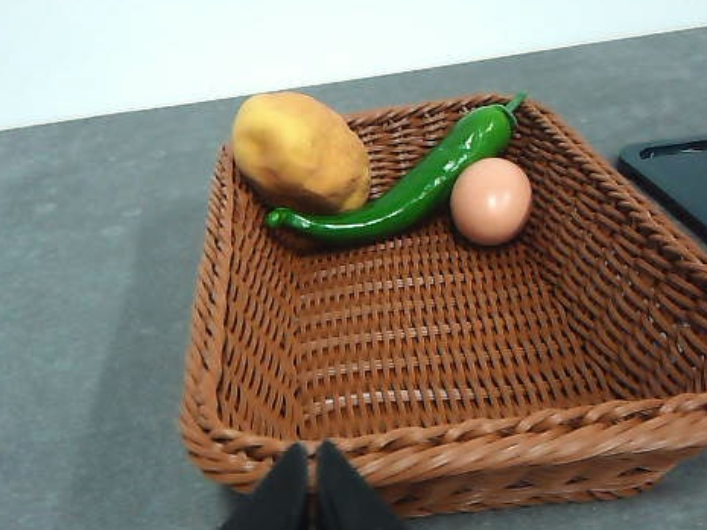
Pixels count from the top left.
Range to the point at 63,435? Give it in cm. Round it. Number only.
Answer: 30
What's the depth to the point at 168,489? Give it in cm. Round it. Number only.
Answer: 27
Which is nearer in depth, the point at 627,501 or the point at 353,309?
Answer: point at 627,501
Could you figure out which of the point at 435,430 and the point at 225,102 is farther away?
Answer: point at 225,102
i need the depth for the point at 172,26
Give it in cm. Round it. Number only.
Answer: 66
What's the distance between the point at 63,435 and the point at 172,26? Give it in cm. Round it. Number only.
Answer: 47
